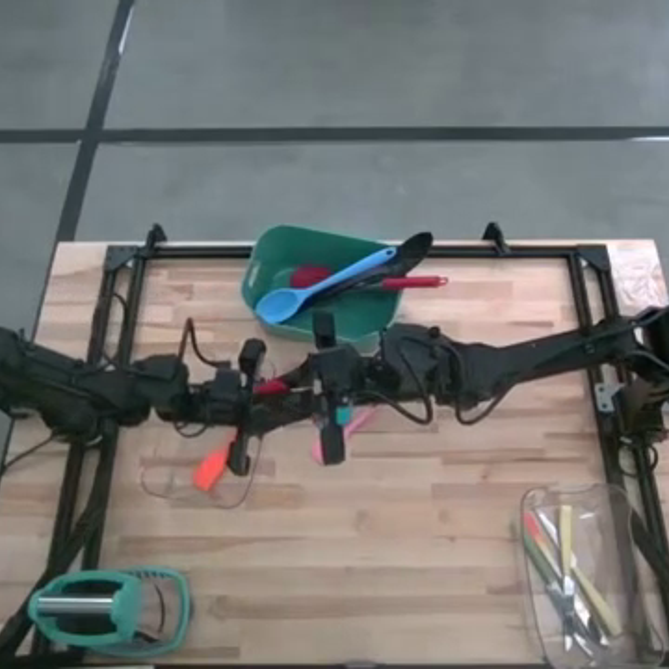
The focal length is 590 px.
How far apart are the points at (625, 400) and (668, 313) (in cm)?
24.6
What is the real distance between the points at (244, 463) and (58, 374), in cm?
26.4
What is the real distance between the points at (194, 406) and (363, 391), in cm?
25.9
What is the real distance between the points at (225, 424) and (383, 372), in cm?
23.5
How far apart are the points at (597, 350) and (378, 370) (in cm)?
25.0
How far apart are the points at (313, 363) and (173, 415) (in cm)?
21.8
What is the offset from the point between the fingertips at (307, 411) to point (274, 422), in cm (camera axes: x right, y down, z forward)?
-4.6, 1.6, 0.7
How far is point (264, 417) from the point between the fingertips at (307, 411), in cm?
5.8
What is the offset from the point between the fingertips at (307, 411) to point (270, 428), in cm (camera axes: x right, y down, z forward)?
-5.1, 2.4, 1.3
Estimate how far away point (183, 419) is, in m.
0.805
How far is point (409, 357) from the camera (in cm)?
64.5
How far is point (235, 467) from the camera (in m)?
0.743
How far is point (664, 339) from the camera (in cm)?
68.5
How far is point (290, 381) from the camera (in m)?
0.733
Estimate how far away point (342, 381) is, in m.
0.658
